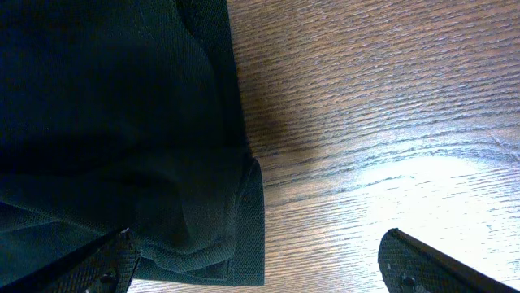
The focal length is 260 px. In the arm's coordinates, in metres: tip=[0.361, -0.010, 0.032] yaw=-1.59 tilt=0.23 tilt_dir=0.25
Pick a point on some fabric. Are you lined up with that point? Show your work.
Fabric: at (125, 155)
Spot straight below the gripper: (261, 208)
Error right in the image ≈ -0.068 m
Error up in the image ≈ 0.023 m
Image right, in the arm's axes = (cos(yaw), sin(yaw)) = (cos(-1.59), sin(-1.59)) = (-0.019, -1.000)
Image up, in the arm's axes = (-sin(yaw), cos(yaw)) = (1.000, -0.019)
Move = error right * image right + error up * image up = -0.068 * (-0.019, -1.000) + 0.023 * (1.000, -0.019) = (0.024, 0.068) m
Target = tip + move = (0.361, -0.010) + (0.024, 0.068) = (0.385, 0.058) m
Distance to move = sqrt(0.024^2 + 0.068^2) = 0.072 m
Lined up (within 0.02 m)? 0.072 >= 0.02, so no
